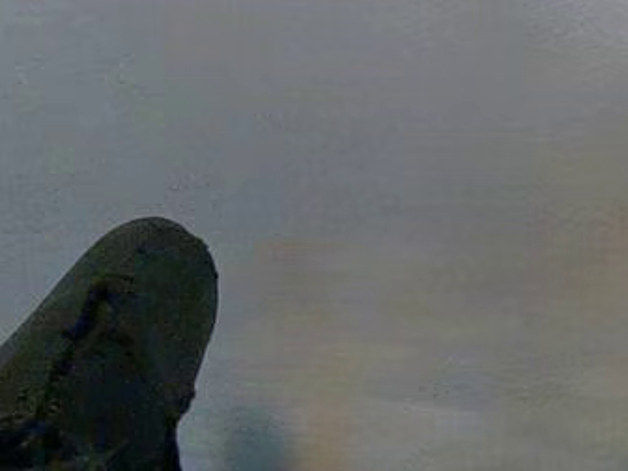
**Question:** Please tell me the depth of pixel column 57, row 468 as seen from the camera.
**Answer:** It's about 0.067 m away.

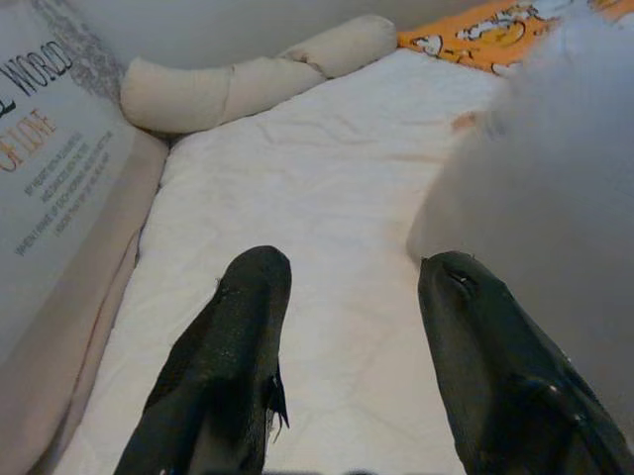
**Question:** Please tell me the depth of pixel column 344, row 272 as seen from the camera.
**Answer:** It's about 0.463 m away.

